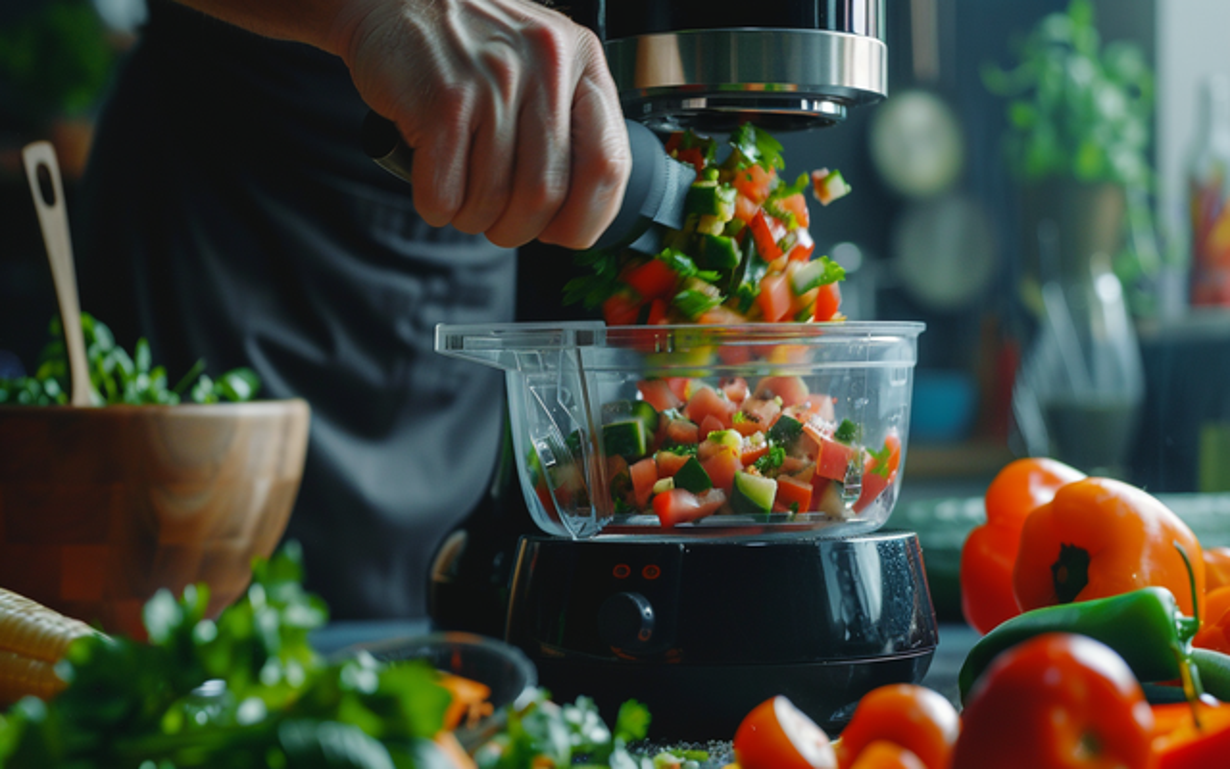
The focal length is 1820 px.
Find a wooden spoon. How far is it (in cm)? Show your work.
Pixel: (58, 258)
Edges: (39, 143), (85, 404)
Size in pixels = sqrt((85 - 39)**2 + (404 - 143)**2) = 265 px
Real size ~ 15.0 cm
Depth = focal length * real size / size in pixels = 1820 * 15.0 / 265 = 103.0 cm
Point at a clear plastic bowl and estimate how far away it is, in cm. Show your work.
Pixel: (710, 420)
Edges: (437, 350), (906, 435)
Size in pixels = sqrt((906 - 437)**2 + (435 - 350)**2) = 477 px
Real size ~ 23.2 cm
Depth = focal length * real size / size in pixels = 1820 * 23.2 / 477 = 88.5 cm
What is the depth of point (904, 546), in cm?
89.6
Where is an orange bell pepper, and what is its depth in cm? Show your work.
Pixel: (1106, 548)
Edges: (1021, 546), (1200, 548)
Size in pixels = sqrt((1200 - 1021)**2 + (548 - 546)**2) = 179 px
Real size ~ 9.2 cm
Depth = focal length * real size / size in pixels = 1820 * 9.2 / 179 = 93.5 cm
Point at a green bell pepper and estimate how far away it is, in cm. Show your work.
Pixel: (1107, 623)
Edges: (975, 644), (1198, 625)
Size in pixels = sqrt((1198 - 975)**2 + (644 - 625)**2) = 224 px
Real size ~ 9.6 cm
Depth = focal length * real size / size in pixels = 1820 * 9.6 / 224 = 78.0 cm
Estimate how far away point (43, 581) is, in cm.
97.7
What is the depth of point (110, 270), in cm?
133.4
